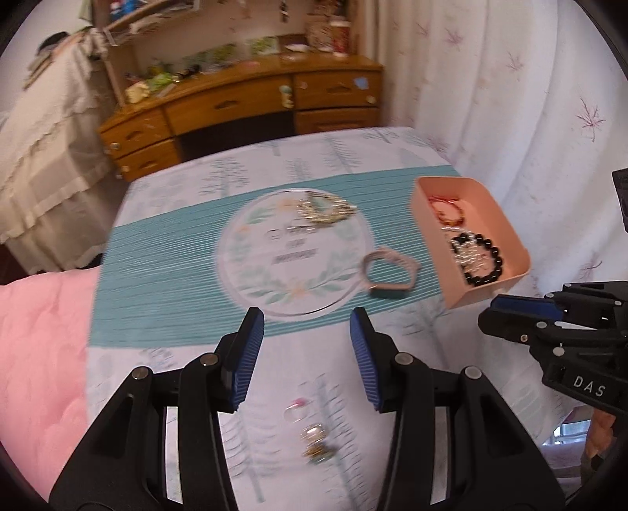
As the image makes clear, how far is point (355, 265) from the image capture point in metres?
0.28

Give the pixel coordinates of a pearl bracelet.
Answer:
(466, 256)

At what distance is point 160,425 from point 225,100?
937 mm

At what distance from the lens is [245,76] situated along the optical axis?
67.3 cm

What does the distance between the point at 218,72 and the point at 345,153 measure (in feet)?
2.67

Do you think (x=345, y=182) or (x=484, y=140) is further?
(x=484, y=140)

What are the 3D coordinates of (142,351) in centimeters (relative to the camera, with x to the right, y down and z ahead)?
(-20.1, 12.6, 22.1)

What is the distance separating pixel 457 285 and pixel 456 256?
0.05 meters

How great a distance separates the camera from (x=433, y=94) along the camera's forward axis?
504mm

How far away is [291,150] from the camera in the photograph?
1.421 feet

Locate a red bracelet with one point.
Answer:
(447, 210)

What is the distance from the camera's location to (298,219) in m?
0.33

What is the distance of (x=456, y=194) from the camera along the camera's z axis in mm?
324

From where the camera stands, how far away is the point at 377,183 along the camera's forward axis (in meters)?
0.36

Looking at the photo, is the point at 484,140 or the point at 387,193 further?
the point at 484,140

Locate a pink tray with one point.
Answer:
(514, 251)

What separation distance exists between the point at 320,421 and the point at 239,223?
0.27 meters

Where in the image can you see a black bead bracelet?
(486, 267)

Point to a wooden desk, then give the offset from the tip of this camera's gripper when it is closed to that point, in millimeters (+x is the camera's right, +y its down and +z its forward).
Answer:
[243,102], offset (-236, -568, 620)

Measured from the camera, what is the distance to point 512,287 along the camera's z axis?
23.6 cm

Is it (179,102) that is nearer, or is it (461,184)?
(461,184)

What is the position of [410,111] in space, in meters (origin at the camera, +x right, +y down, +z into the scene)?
(0.340, -0.447, 0.656)

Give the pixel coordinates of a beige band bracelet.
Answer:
(388, 271)
